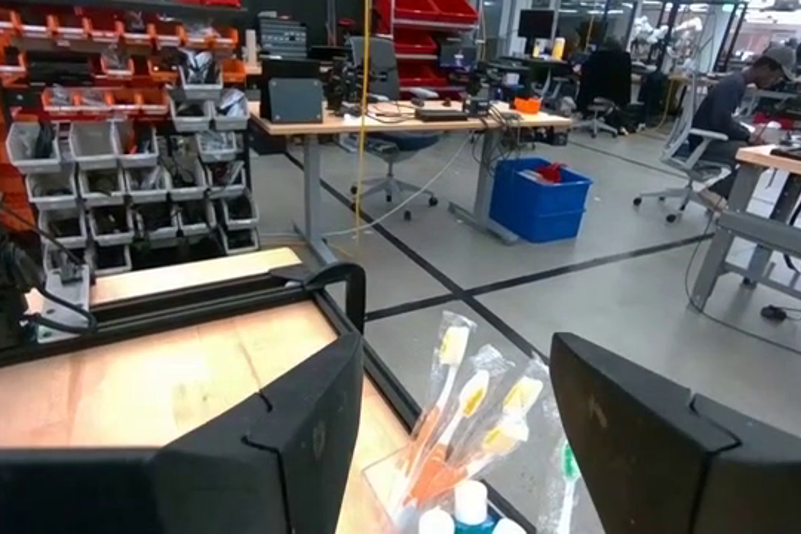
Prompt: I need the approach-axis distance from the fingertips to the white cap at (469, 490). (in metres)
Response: 0.159

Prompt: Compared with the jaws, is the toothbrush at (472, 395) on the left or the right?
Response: right

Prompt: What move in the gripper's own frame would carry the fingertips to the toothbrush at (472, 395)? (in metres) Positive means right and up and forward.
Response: 0.029, -0.128, 0.164

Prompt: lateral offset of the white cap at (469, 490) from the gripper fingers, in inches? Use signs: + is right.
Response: 1.2

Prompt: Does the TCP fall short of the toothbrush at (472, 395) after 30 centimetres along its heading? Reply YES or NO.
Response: NO

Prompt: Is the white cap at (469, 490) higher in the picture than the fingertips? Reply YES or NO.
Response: NO

